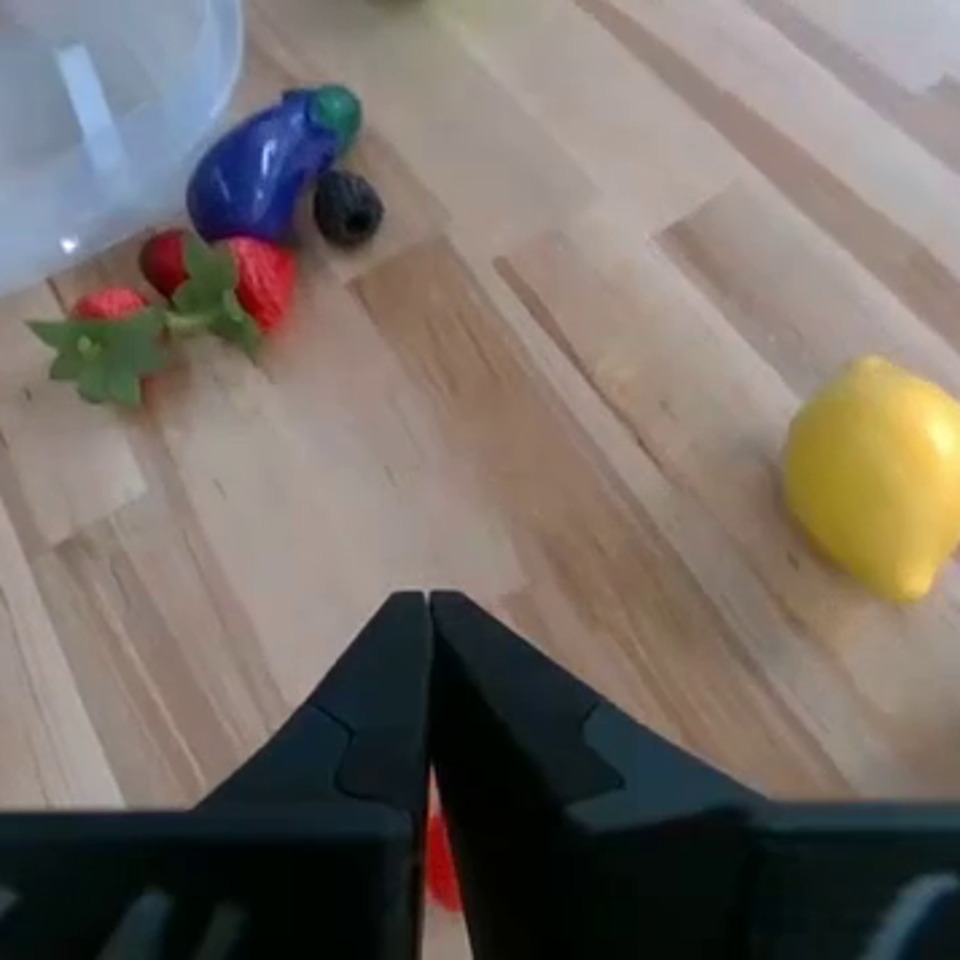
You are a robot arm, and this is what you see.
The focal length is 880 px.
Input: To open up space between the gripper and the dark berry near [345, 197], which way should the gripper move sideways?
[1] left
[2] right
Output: [2] right
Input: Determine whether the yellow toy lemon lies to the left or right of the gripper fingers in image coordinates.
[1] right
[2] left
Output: [1] right
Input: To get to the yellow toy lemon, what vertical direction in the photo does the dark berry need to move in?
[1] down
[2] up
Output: [1] down
